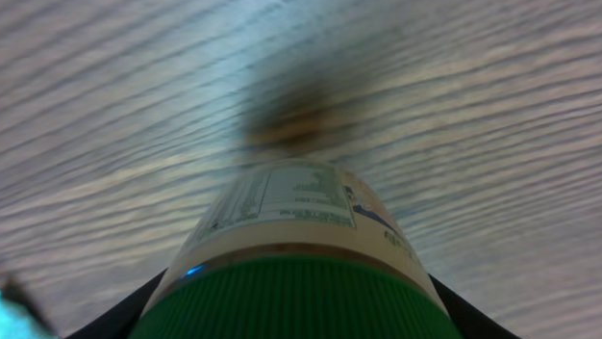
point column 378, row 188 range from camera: 6.7 inches
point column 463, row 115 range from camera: 6.3 inches
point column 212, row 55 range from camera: 5.8 inches
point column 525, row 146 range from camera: 6.5 inches
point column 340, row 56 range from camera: 5.8 inches
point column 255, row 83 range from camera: 6.0 inches
